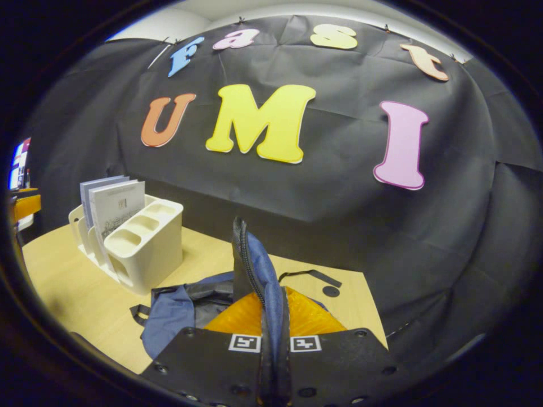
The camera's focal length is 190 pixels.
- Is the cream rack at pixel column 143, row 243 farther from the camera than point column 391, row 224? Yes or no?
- no
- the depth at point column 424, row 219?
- That's 440 millimeters.
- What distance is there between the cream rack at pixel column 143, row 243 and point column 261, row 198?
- I'd say 382 millimeters.
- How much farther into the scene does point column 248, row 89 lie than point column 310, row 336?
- Looks like 488 millimeters.
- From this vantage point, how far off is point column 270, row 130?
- It's roughly 551 millimeters from the lens.
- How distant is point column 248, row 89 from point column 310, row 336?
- roughly 730 millimeters
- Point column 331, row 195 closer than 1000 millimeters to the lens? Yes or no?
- yes
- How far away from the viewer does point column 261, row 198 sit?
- 589 millimeters from the camera.
